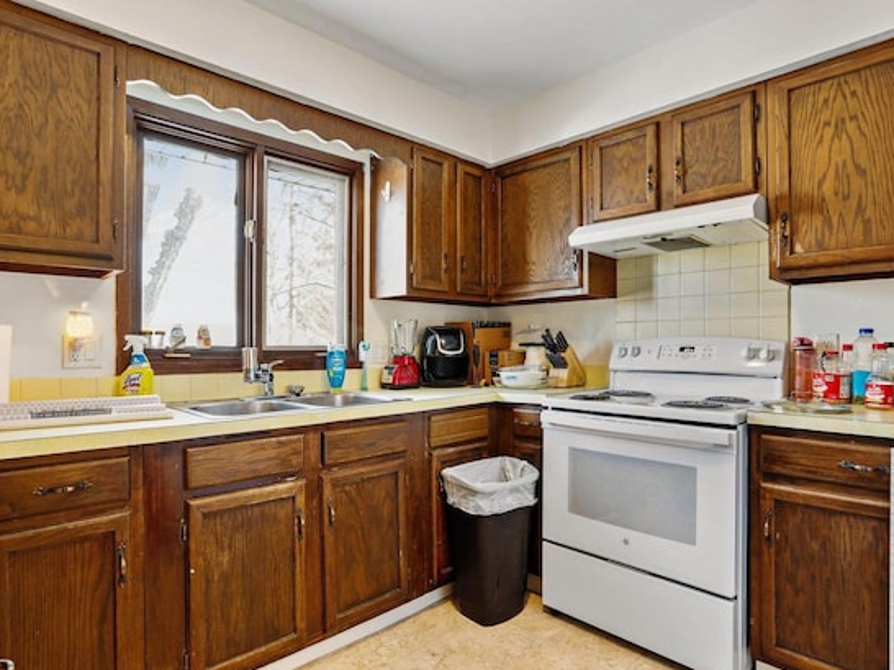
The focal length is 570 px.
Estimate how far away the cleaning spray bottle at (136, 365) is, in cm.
205.1
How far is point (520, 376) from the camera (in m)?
2.781
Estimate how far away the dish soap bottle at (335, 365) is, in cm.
265.6
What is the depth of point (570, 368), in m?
2.922
